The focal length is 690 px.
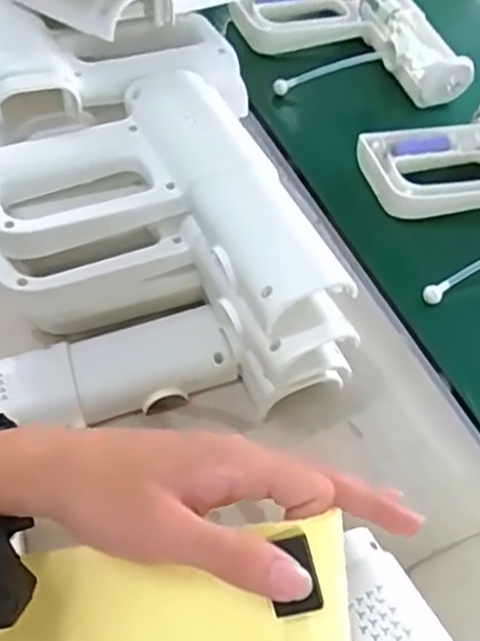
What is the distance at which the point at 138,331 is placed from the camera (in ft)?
1.56

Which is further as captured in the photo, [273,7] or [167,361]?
[273,7]

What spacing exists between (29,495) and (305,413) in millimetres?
221

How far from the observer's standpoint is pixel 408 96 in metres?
0.70

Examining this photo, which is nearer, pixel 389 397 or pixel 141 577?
pixel 141 577

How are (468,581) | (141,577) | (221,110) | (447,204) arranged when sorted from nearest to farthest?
(141,577) → (468,581) → (221,110) → (447,204)

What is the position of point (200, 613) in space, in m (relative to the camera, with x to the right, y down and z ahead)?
(-0.017, 0.130, 0.300)

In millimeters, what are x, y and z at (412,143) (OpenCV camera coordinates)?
(152, -156, 614)

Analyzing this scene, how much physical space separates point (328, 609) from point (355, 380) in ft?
0.67

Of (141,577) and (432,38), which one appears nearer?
(141,577)

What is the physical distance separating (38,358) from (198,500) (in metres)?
0.21

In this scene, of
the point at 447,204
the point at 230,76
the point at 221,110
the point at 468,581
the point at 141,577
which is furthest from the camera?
the point at 447,204

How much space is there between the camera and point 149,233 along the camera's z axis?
456 mm

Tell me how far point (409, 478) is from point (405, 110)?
41.3 centimetres

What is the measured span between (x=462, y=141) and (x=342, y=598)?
0.45 meters

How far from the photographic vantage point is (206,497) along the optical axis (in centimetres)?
28.3

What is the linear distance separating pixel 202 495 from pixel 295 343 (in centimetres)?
13.8

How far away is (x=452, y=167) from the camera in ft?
2.03

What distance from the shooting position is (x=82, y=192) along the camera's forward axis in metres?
0.47

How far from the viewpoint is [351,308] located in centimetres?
49.7

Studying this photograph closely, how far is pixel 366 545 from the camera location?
0.35m

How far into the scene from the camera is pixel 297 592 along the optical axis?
27.6 cm

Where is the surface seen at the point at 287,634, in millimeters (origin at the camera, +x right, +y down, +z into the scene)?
(21, 139, 298)
